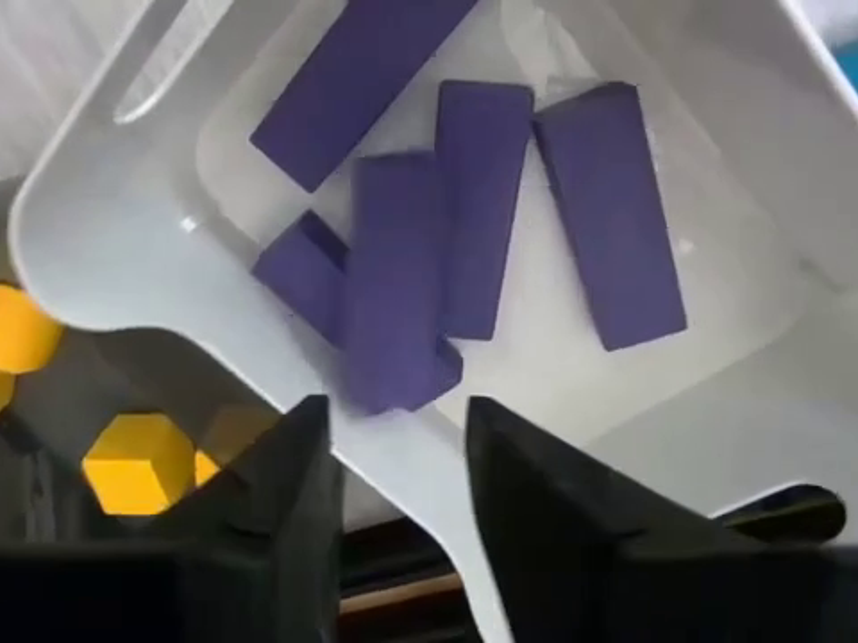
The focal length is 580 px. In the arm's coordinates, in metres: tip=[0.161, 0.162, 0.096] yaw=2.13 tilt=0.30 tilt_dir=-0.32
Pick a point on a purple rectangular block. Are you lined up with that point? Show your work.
Purple rectangular block: at (483, 108)
Spot straight below the gripper: (447, 252)
Error right in the image ≈ 0.006 m
Error up in the image ≈ 0.041 m
Image right, in the arm's axes = (cos(yaw), sin(yaw)) = (cos(2.13), sin(2.13)) = (-0.531, 0.848)
Image up, in the arm's axes = (-sin(yaw), cos(yaw)) = (-0.848, -0.531)
Move = error right × image right + error up × image up = 0.006 × (-0.531, 0.848) + 0.041 × (-0.848, -0.531) = (-0.038, -0.017) m
New position = tip + move = (0.161, 0.162) + (-0.038, -0.017) = (0.123, 0.145) m
Length of the move = √((-0.038)² + (-0.017)²) = 0.042 m
Lined up (within 0.02 m)? 0.042 ≥ 0.02, so no
